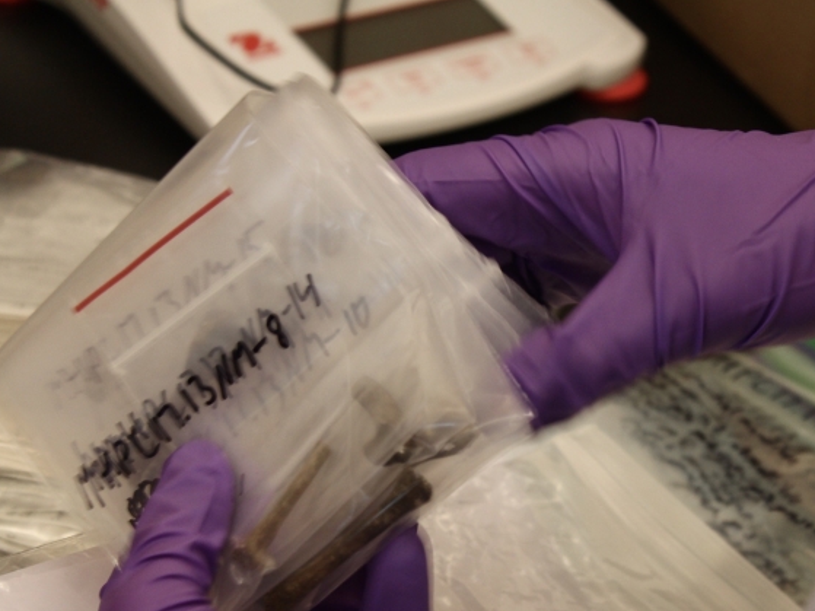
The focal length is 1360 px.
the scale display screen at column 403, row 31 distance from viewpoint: 610 millimetres
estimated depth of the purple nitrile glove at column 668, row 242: 414 millimetres
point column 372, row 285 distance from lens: 367 millimetres
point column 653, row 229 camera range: 417 millimetres
